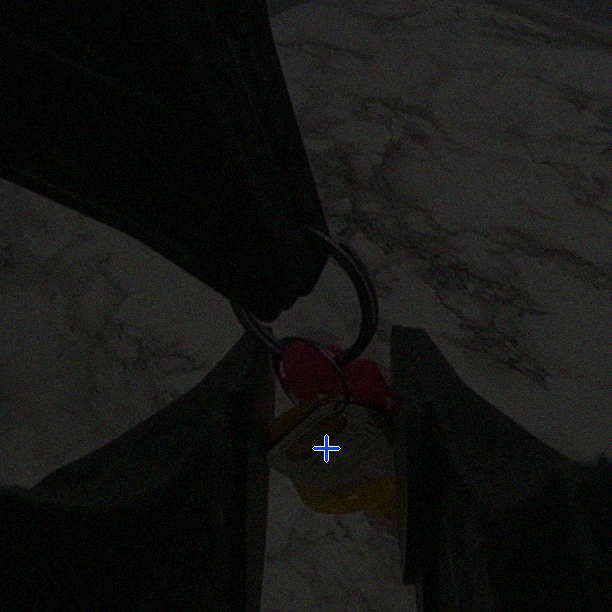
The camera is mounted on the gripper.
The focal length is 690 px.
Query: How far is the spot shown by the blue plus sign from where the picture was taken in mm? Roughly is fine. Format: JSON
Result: {"result_mm": 136}
